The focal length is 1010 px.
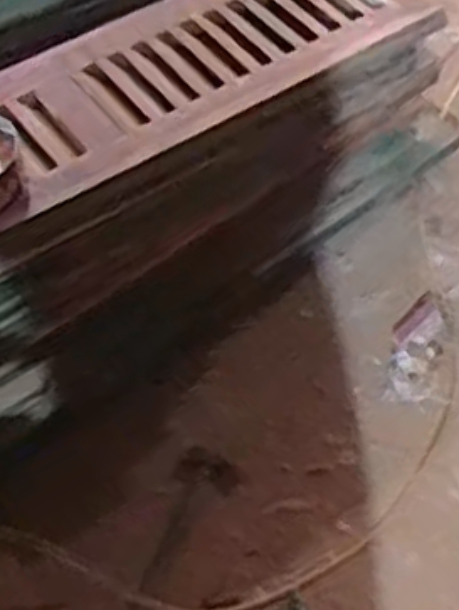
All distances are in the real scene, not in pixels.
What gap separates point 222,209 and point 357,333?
0.434 m

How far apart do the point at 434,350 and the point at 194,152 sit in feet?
2.052

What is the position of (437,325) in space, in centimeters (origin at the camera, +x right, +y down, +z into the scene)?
(36.6, 3.6, 178.5)

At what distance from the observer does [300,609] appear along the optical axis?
146.2 cm

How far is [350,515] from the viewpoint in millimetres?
1596

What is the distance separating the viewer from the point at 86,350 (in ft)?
5.678

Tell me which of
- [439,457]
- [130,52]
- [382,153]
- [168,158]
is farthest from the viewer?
[382,153]

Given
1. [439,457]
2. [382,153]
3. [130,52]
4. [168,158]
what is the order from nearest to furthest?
[168,158]
[130,52]
[439,457]
[382,153]

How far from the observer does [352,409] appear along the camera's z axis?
1718 mm

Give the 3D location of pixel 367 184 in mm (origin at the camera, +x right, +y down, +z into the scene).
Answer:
(252, -221, 1869)

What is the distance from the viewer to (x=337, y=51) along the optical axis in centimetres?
144.6

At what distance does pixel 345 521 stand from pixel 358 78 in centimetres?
67.8

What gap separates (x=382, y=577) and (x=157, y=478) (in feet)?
1.284

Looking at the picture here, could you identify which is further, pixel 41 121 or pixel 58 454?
pixel 58 454

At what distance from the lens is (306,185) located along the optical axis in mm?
1746

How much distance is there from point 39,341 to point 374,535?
1.956 feet

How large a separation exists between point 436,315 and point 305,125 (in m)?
0.492

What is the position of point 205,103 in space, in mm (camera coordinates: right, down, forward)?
(-32, -268, 1359)

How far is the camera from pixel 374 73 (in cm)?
147.4

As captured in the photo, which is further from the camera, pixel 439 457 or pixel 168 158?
pixel 439 457

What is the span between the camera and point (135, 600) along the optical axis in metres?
1.505

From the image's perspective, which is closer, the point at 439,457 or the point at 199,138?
the point at 199,138

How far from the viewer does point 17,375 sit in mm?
1537
